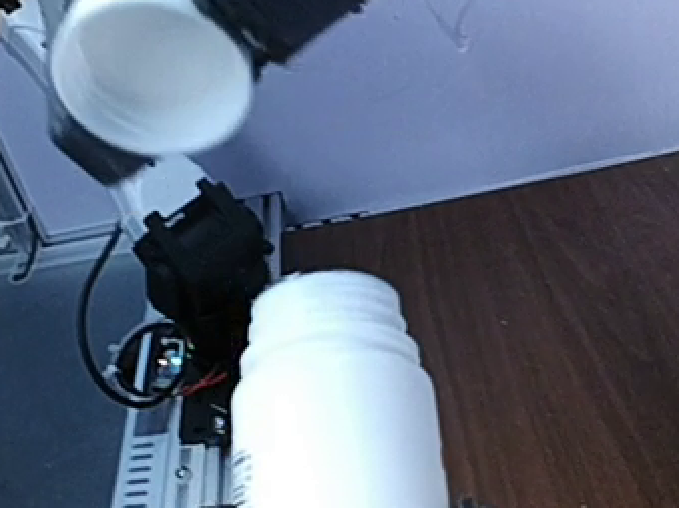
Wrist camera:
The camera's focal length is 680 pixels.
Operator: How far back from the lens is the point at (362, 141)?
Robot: 70.0 centimeters
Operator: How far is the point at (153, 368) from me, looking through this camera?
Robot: 56.4 centimeters
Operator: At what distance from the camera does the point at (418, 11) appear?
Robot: 62.0 centimeters
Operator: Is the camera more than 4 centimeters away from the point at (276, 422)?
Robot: Yes
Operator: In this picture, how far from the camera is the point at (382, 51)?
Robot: 64.3 centimeters
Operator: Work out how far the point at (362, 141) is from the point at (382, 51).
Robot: 10.1 centimeters
